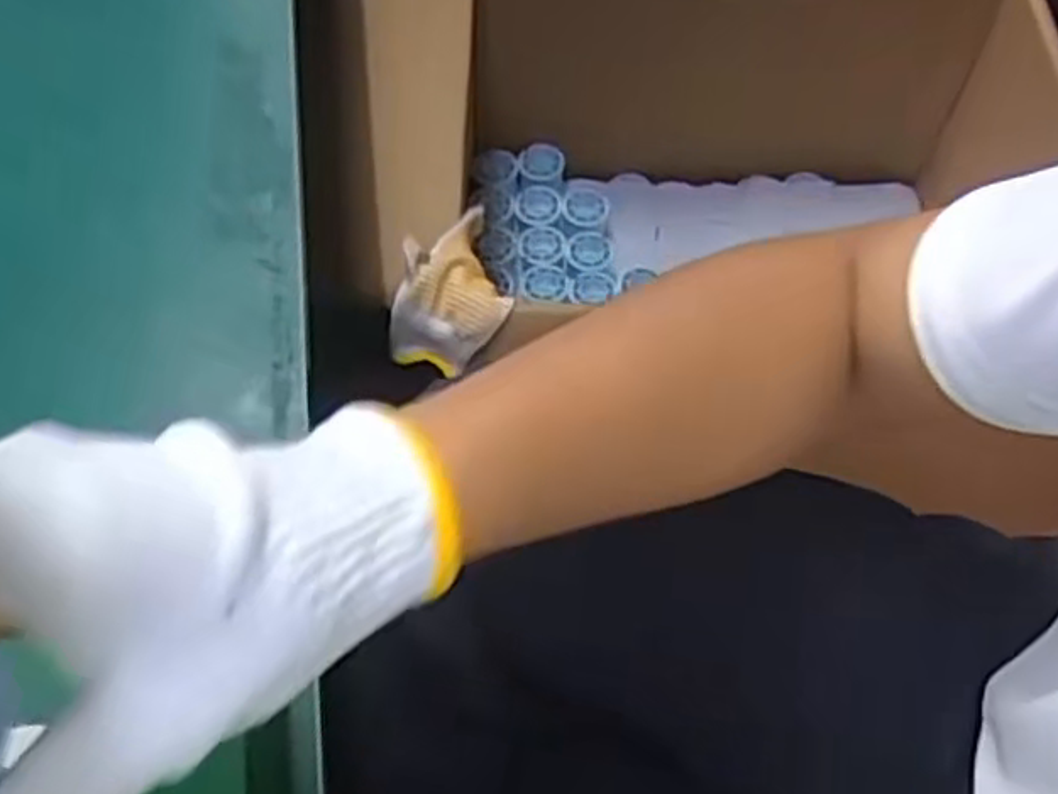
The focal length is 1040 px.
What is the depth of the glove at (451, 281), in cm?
86.9
